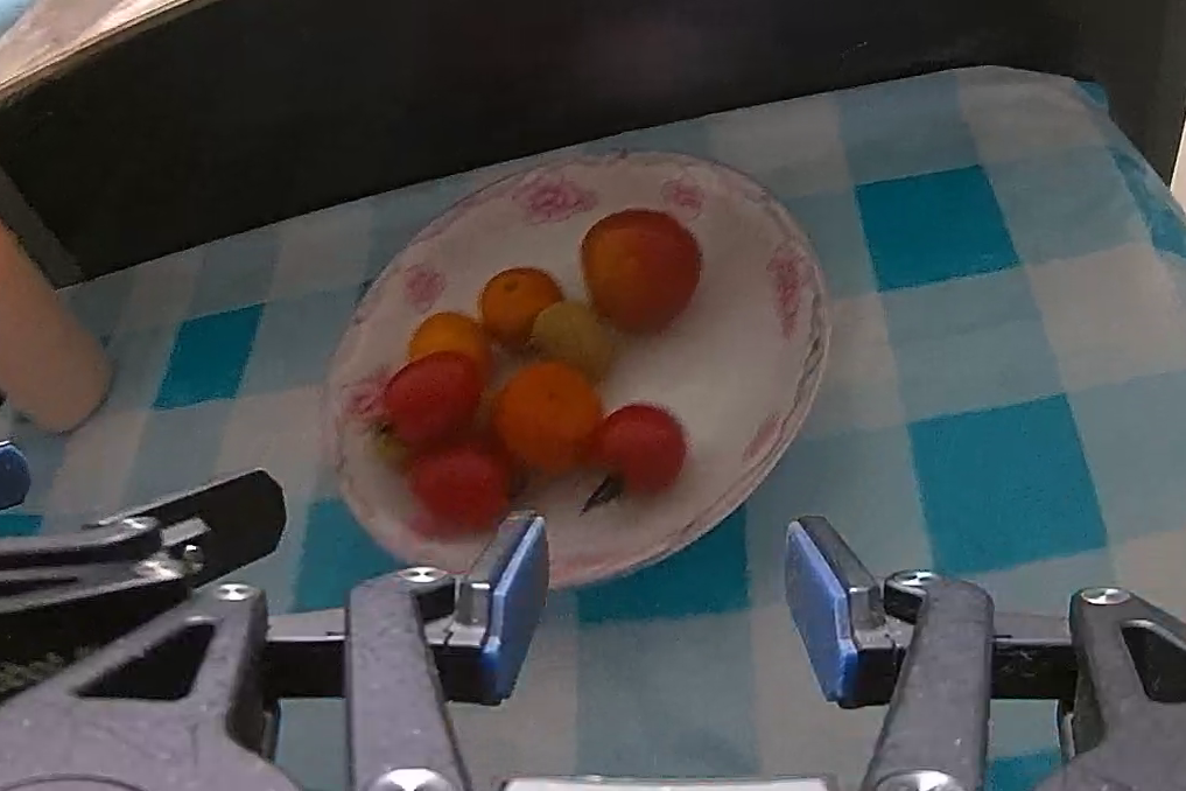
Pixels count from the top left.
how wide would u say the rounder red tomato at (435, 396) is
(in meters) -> 0.034 m
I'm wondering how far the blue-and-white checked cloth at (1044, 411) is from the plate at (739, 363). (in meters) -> 0.106 m
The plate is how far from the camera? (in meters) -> 0.298 m
